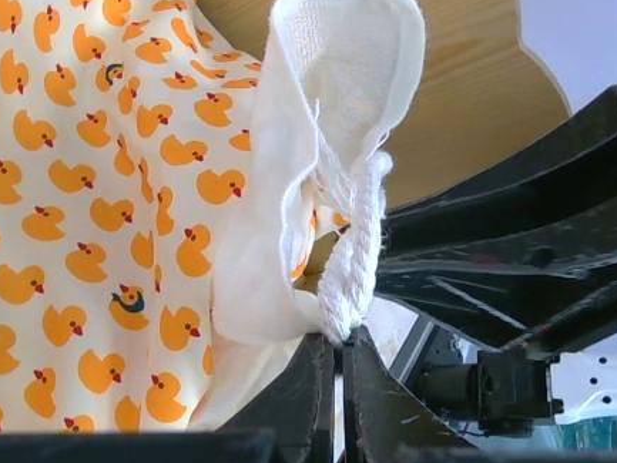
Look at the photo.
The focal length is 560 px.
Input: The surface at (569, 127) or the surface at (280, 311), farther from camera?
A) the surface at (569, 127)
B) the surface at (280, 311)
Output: A
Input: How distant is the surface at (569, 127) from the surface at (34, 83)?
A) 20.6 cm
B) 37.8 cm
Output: A
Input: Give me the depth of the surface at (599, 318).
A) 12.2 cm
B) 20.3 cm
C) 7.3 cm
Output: B
